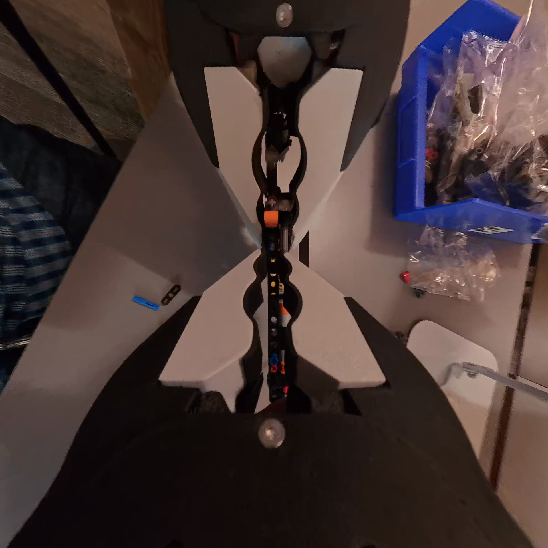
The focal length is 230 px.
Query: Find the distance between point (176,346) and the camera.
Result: 73 mm
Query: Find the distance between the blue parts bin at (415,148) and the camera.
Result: 265 mm
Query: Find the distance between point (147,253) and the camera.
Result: 228 mm
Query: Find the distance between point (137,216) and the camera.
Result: 227 mm
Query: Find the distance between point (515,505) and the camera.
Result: 338 mm
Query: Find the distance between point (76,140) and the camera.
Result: 873 mm
